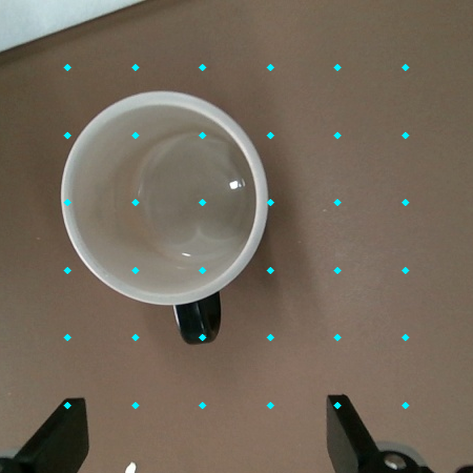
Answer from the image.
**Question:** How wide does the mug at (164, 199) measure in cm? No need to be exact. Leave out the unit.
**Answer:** 10

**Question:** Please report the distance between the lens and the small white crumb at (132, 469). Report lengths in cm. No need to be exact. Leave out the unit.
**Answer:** 30

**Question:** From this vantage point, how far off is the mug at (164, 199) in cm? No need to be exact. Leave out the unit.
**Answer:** 27

